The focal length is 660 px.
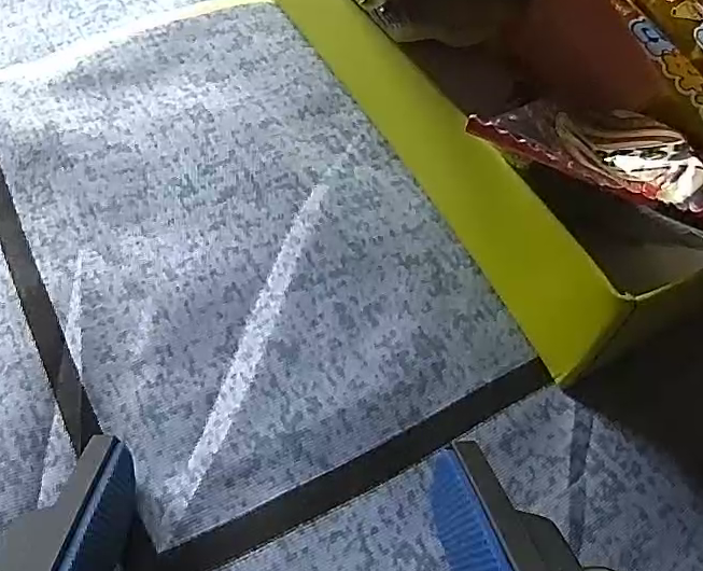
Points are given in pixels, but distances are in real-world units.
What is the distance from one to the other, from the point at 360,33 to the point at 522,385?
0.097m

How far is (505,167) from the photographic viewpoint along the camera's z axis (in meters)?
0.133

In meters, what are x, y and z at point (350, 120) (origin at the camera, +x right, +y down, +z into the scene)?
(0.000, -0.047, 0.185)

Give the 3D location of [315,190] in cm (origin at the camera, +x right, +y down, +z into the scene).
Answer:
(-0.9, -2.4, 16.6)

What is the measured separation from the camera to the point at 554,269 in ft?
0.427

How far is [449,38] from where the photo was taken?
0.609 ft

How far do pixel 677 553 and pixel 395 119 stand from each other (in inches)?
4.95

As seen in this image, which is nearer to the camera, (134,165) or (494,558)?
(494,558)

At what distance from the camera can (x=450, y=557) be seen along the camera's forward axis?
109 mm

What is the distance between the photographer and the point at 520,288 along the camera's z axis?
0.145 m

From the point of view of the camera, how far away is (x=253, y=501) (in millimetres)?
120

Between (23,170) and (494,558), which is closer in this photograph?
(494,558)

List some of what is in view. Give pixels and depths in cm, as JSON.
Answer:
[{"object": "lime green box", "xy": [510, 222], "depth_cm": 13.9}, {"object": "silver foil packet", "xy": [618, 157], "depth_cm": 13.4}]

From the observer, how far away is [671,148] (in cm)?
13.3

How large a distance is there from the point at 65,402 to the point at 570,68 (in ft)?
0.515

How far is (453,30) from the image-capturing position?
18.6 cm

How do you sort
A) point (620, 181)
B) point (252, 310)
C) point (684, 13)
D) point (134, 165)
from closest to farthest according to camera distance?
point (620, 181), point (252, 310), point (134, 165), point (684, 13)

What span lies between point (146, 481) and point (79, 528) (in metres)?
0.033
